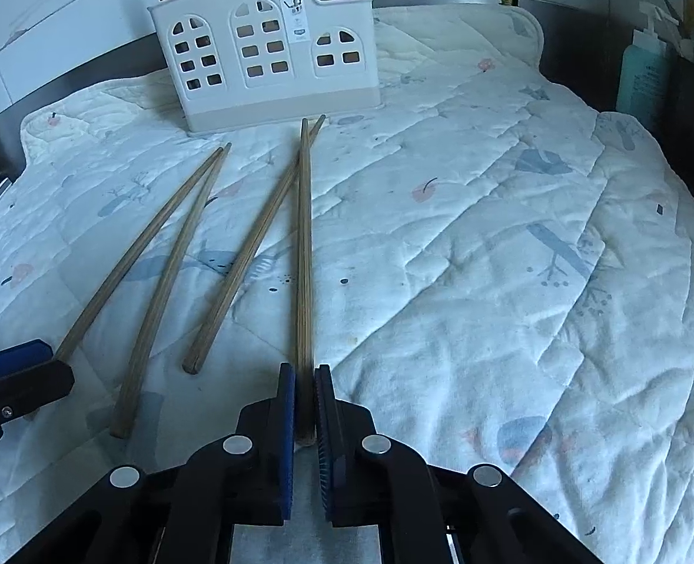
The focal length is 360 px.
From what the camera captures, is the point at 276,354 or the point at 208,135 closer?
the point at 276,354

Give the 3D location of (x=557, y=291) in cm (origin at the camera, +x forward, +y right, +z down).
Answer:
(14.3, 9.5, 0.4)

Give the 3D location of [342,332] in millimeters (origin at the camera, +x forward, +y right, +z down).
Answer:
(141, -2, 20)

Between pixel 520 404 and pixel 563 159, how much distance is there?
192 mm

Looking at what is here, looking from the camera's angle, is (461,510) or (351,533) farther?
(351,533)

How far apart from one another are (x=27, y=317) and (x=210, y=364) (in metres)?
0.147

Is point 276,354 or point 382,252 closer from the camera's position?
point 276,354

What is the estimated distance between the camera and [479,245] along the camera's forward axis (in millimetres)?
167

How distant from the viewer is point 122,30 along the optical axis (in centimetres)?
33.6

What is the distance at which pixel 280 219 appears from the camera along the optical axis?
19.5 centimetres

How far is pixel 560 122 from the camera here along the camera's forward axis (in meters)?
0.265

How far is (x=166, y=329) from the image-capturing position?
0.490 ft

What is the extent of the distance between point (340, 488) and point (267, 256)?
0.416ft

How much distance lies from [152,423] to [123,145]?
35.2 centimetres

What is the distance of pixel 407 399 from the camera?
119 mm

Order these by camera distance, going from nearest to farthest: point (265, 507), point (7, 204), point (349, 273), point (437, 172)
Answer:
point (265, 507) < point (349, 273) < point (437, 172) < point (7, 204)

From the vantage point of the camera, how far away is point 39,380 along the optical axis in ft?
0.348

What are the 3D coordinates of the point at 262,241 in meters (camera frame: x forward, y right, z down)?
(0.184, -0.044, -0.021)

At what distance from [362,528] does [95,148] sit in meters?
0.480

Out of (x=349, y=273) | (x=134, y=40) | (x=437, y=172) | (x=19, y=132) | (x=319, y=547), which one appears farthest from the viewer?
(x=19, y=132)

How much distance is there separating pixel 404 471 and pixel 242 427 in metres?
0.045

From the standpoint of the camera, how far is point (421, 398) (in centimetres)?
11.9

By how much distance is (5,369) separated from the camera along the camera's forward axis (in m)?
0.111
